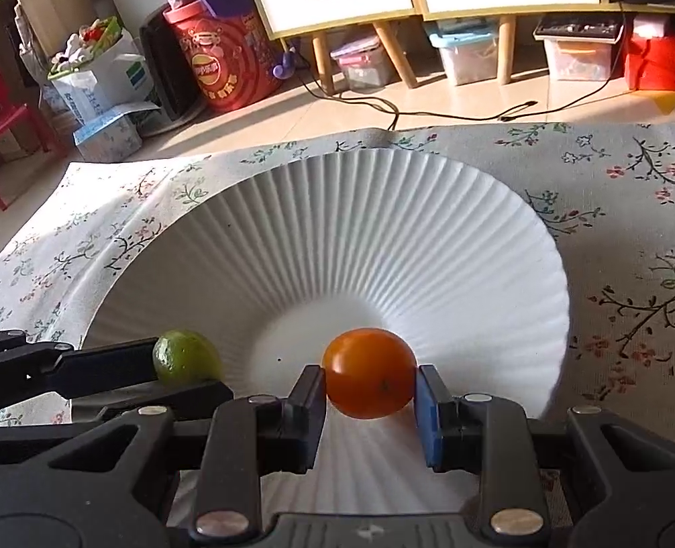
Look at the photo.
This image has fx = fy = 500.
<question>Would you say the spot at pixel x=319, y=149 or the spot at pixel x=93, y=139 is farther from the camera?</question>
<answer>spot at pixel x=93, y=139</answer>
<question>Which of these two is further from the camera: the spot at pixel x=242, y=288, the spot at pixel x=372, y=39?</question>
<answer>spot at pixel x=372, y=39</answer>
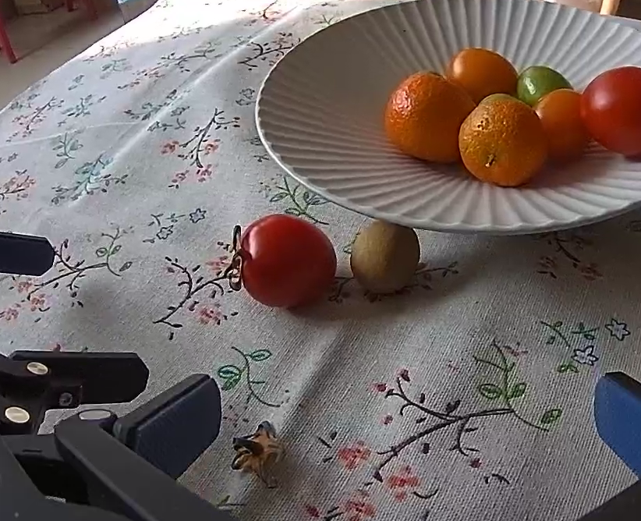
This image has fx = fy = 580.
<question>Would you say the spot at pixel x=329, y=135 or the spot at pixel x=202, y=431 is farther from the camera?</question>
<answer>spot at pixel x=329, y=135</answer>
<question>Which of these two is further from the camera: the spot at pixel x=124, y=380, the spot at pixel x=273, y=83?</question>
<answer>spot at pixel x=273, y=83</answer>
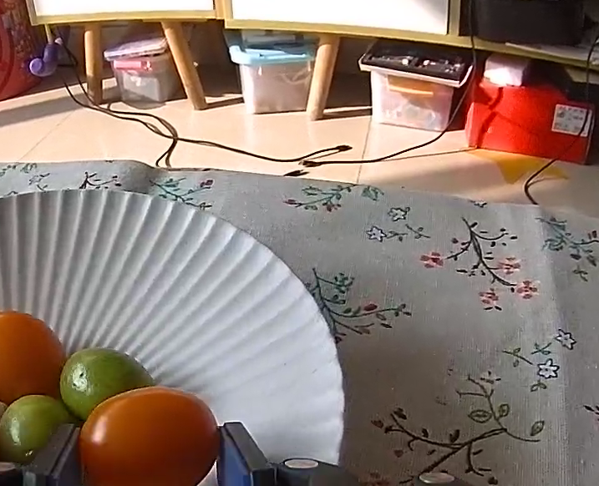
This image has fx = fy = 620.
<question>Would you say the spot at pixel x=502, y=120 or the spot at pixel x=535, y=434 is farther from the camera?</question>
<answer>spot at pixel x=502, y=120</answer>
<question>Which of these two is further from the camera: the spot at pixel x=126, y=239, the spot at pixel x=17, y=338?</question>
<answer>spot at pixel x=126, y=239</answer>
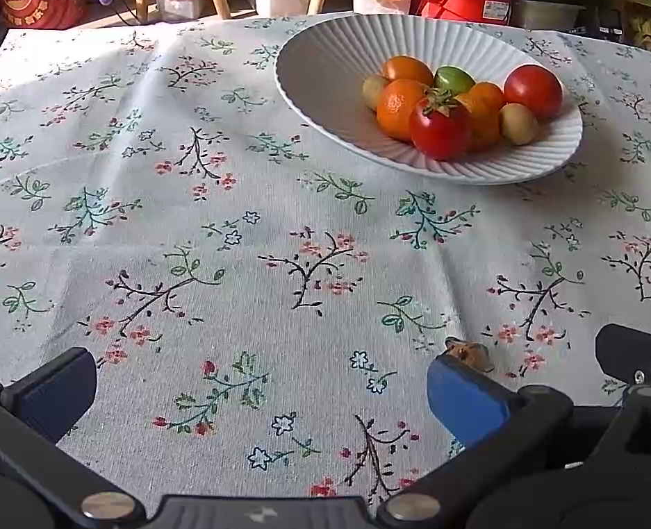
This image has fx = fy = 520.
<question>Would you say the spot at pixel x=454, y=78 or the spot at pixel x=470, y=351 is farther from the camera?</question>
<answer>spot at pixel x=454, y=78</answer>
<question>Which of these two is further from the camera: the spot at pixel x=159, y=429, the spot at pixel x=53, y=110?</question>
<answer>spot at pixel x=53, y=110</answer>
